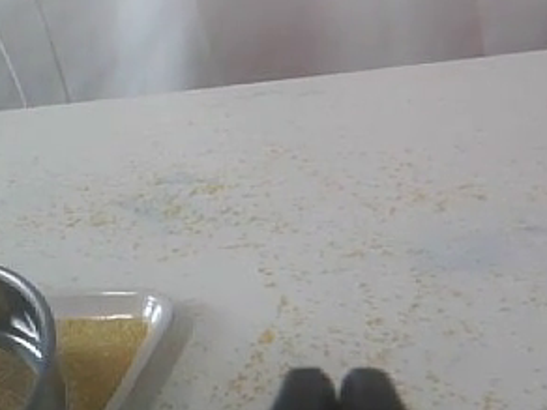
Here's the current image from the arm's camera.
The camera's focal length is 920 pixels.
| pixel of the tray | column 118, row 349 |
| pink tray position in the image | not in view |
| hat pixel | not found |
